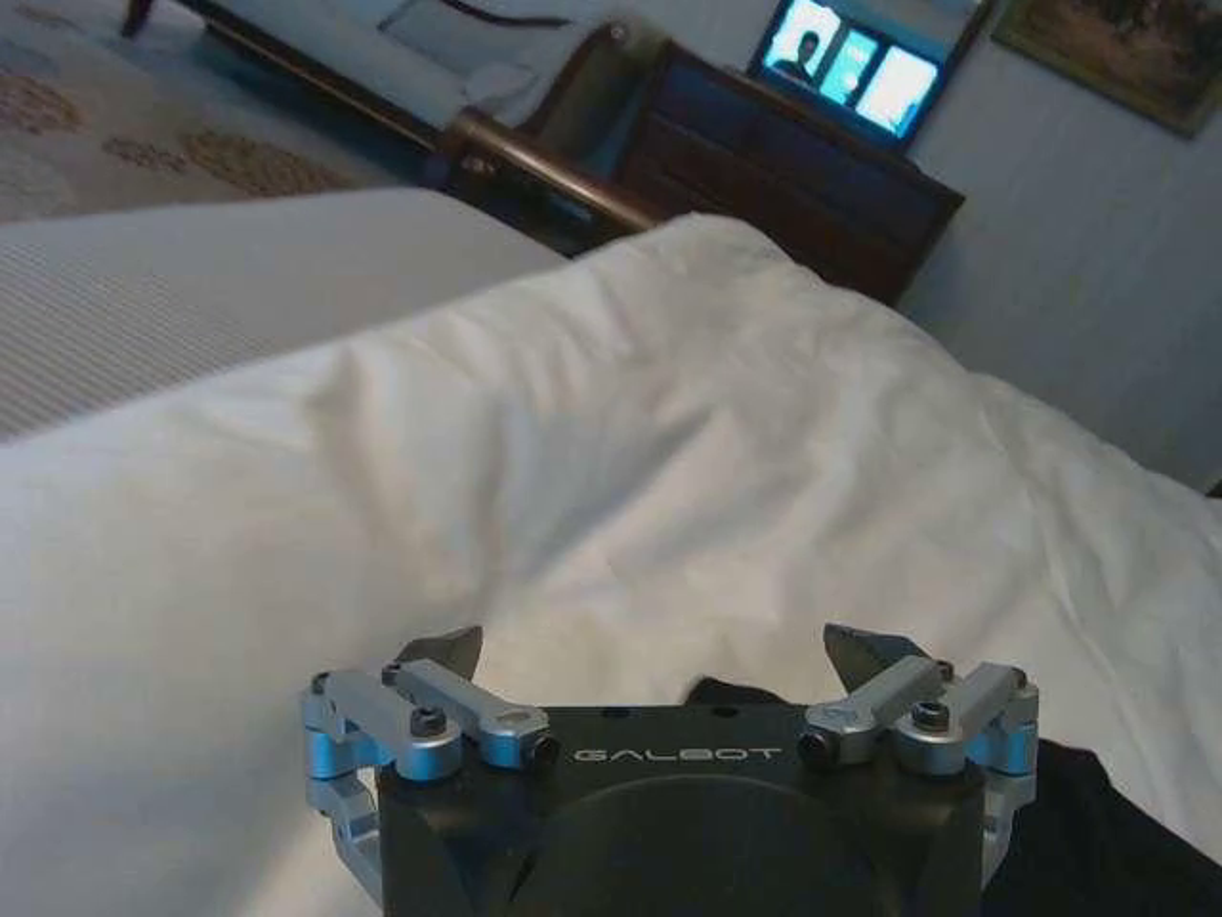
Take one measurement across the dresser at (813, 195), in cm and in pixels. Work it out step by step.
True span ≈ 111.9 cm
Edges: (638, 113), (928, 249)
Span in the image = √((928 - 638)² + (249 - 113)²) = 320 px
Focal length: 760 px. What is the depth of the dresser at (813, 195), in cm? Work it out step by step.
Depth = focal length · true span / span in the image = 760 · 111.9 / 320 = 265.8 cm
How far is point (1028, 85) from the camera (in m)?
2.72
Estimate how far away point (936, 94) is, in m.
2.78
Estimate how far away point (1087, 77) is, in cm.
266.4
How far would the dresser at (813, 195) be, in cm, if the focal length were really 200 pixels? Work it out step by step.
Depth = focal length · true span / span in the image = 200 · 111.9 / 320 = 69.9 cm
